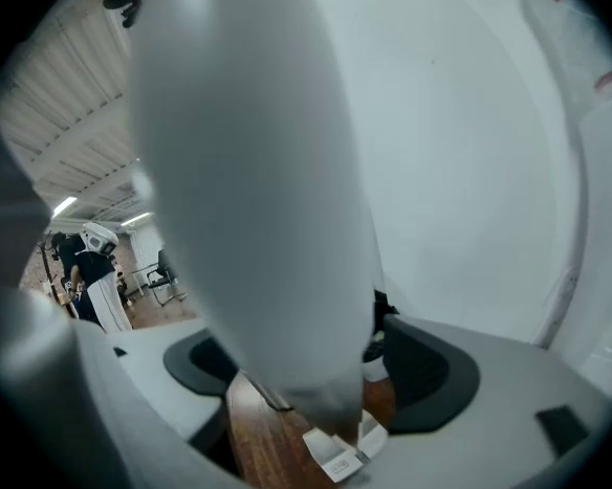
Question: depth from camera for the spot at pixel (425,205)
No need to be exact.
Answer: I'd estimate 35 cm.

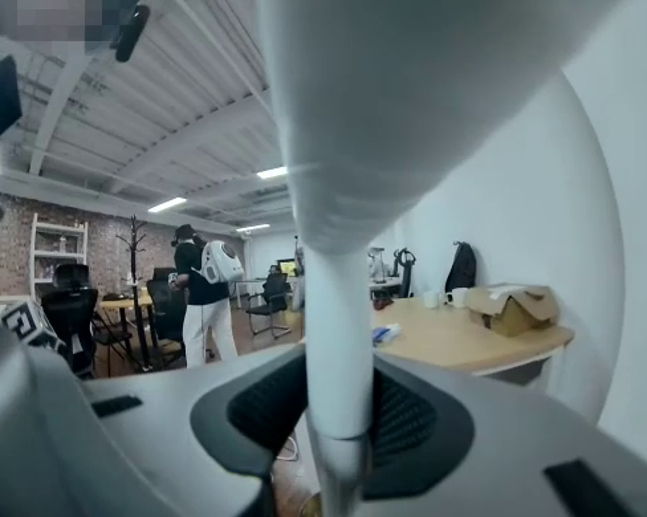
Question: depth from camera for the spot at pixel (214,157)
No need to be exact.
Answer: I'd estimate 301 cm.

